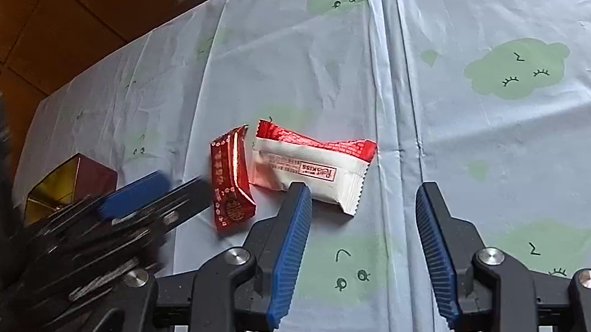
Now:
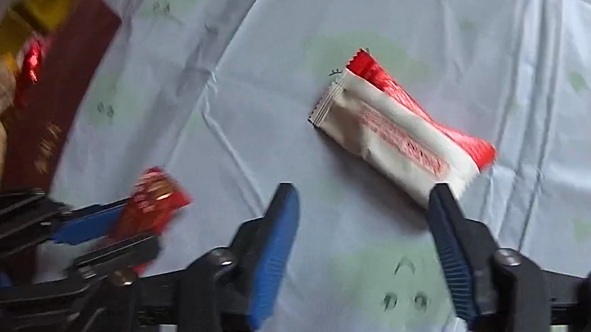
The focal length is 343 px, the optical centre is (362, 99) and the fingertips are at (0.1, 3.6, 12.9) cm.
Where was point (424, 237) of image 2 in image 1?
[347, 227]
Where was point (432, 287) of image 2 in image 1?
[367, 263]
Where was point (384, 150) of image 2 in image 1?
[292, 177]
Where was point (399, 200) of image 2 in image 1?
[317, 208]
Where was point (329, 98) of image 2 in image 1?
[253, 161]
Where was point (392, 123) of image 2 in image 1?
[289, 158]
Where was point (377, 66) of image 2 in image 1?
[272, 125]
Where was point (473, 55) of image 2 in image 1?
[340, 83]
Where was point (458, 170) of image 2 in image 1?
[345, 169]
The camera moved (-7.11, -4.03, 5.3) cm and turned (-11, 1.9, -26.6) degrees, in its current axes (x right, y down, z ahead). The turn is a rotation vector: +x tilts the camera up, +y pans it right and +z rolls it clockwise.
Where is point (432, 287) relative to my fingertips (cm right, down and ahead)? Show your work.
Match in image 1: (367, 263)
Lens distortion: too large to triangulate
Estimated depth ≈ 14.2 cm
Right of the camera ≈ 3.3 cm
Down from the camera ≈ 8.9 cm
Offset = (right, down, depth) − fingertips = (3.3, 8.9, 14.2) − (0.1, 3.6, 12.9) = (3.2, 5.3, 1.3) cm
If I closed now, would that point be between the fingertips? no
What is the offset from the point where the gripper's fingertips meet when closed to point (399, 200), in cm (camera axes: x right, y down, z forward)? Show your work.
Match in image 1: (317, 208)
Lens distortion: small
With the camera's turn undone = (317, 208) rotated by (11, -1.9, 26.6) degrees = (279, 109)
Shift in x = 279 − 399 = -120 px
Pixels from centre = 279 − 362 = -83 px
Depth = (focal length × move right − pixels from centre × move ahead) ÷ shift = (343 × (-7.11) − (-83) × 5.3) ÷ (-120) = (-2438.73 − (-439.9)) ÷ (-120) = -1998.83 ÷ (-120) = 16.7 cm
Right of the camera ≈ 1.9 cm
Down from the camera ≈ 5.1 cm
Offset = (right, down, depth) − fingertips = (1.9, 5.1, 16.7) − (0.1, 3.6, 12.9) = (1.8, 1.5, 3.8) cm
If I closed now, would that point be between the fingertips? no
